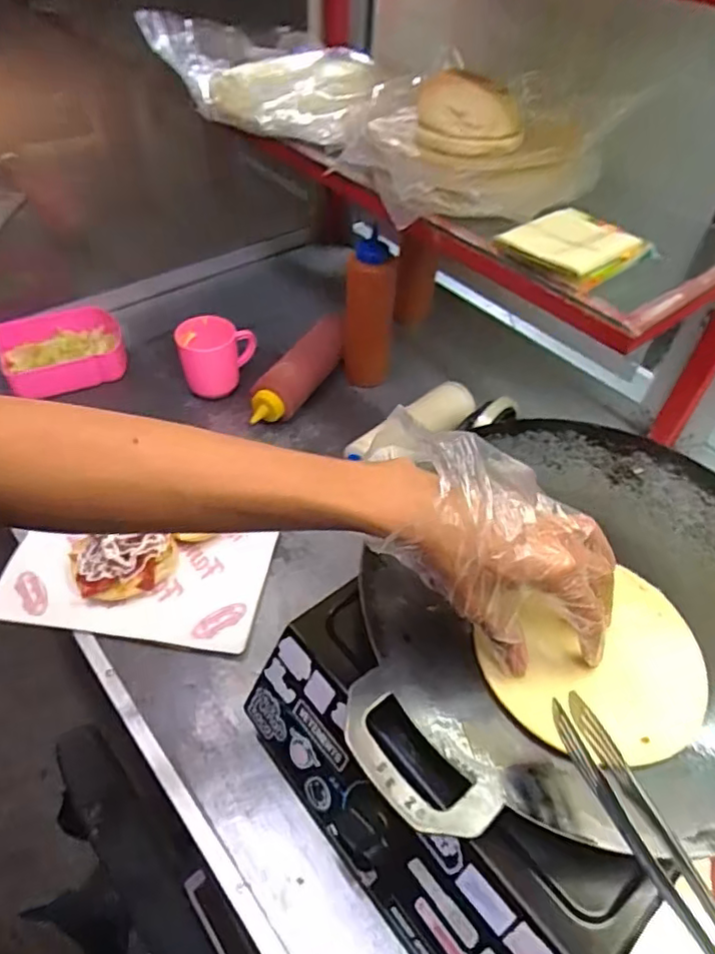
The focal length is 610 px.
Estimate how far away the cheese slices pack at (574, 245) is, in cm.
52.3
